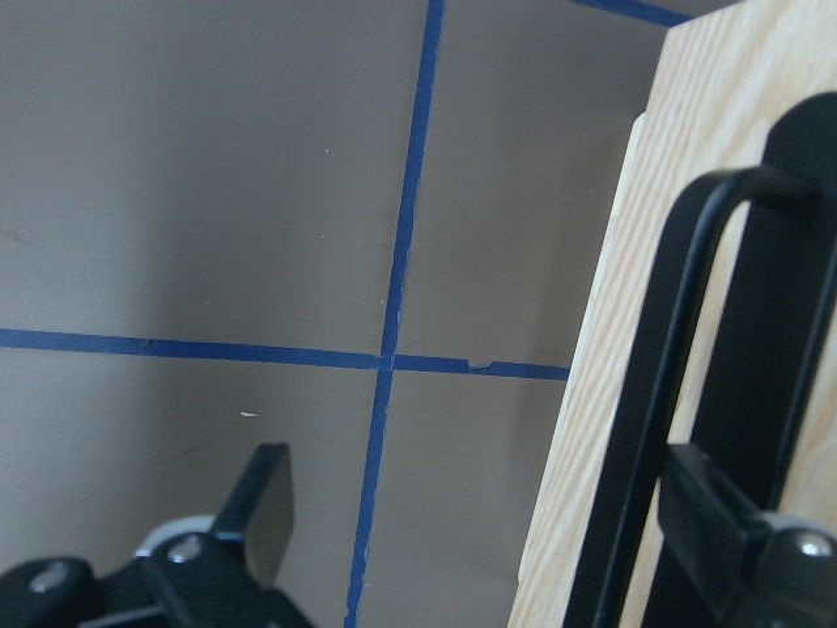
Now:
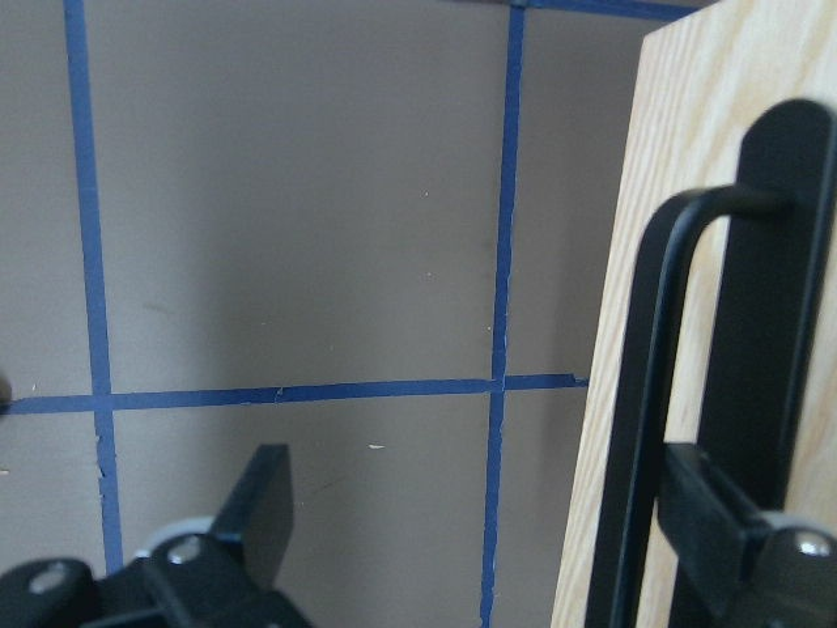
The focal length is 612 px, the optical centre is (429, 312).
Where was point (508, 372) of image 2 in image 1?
[398, 350]
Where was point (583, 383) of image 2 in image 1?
[476, 371]
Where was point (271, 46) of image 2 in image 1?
out of view
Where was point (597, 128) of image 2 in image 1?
[513, 108]
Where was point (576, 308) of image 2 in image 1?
[475, 291]
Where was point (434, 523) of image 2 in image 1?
[305, 503]
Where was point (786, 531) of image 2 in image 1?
on the gripper
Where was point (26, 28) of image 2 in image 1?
out of view
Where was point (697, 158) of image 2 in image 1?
moved
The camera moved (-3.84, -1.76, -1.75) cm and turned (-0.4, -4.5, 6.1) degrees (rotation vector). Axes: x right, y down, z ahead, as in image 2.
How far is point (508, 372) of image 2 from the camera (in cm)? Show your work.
In image 1: (398, 350)
Lens distortion: small
Corrected for the turn = (398, 350) rotated by (0.4, 4.5, -6.1) degrees = (450, 346)
Shift in x = 450 - 508 = -58 px
Pixels from centre = 450 - 429 = 21 px
Depth = (focal length × move right - pixels from centre × move ahead) / shift = (612 × (-3.84) - 21 × (-1.75)) / (-58) = (-2350.08 - (-36.75)) / (-58) = -2313.33 / (-58) = 39.9 cm
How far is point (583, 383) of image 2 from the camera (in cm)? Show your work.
In image 1: (476, 371)
Lens distortion: small
Corrected for the turn = (476, 371) rotated by (0.4, 4.5, -6.1) degrees = (530, 359)
Shift in x = 530 - 583 = -53 px
Pixels from centre = 530 - 429 = 101 px
Depth = (focal length × move right - pixels from centre × move ahead) / shift = (612 × (-3.84) - 101 × (-1.75)) / (-53) = (-2350.08 - (-176.75)) / (-53) = -2173.33 / (-53) = 41.0 cm
